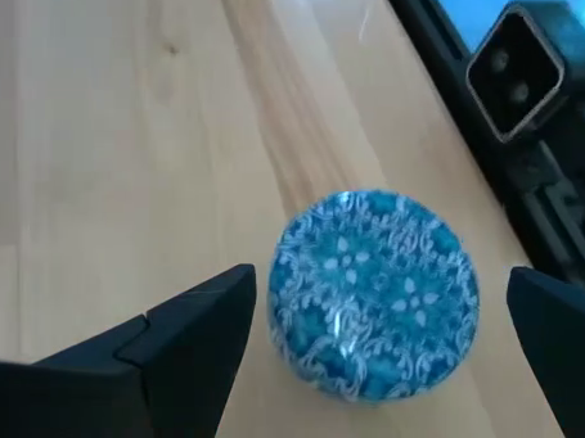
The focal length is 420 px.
### Which direction along each gripper axis, and how far, to get the fingertips on the blue patterned round tin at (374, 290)? Answer in a sentence.
My fingers reach the blue patterned round tin once I move 1 mm left, 3 mm down and 1 mm forward.

